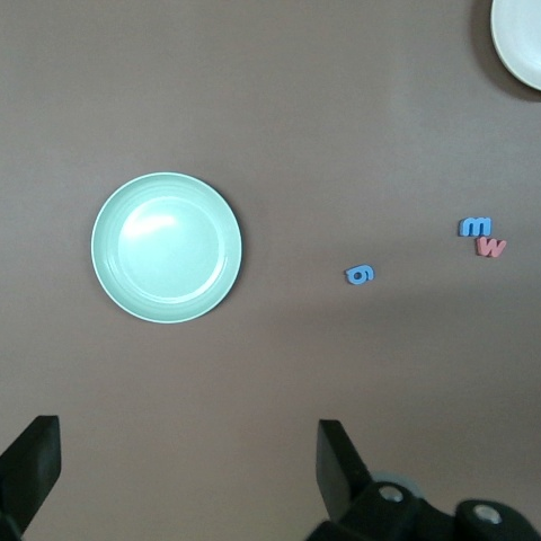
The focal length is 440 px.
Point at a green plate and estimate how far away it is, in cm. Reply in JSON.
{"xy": [167, 247], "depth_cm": 59.6}
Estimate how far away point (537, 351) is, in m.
0.606
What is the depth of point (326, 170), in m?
0.584
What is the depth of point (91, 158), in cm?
58.9
